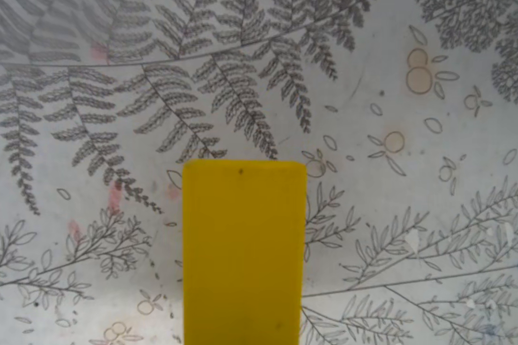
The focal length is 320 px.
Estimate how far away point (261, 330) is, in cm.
7.9
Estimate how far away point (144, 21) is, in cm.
11.0
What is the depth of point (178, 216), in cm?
12.0
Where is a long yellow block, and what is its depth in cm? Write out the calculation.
Position in the image: (242, 197)
Edges: (184, 318), (299, 318)
Apparent size = 299 - 184 = 115 px
True size: about 2.8 cm
Depth = focal length * true size / apparent size = 320 * 2.8 / 115 = 7.8 cm
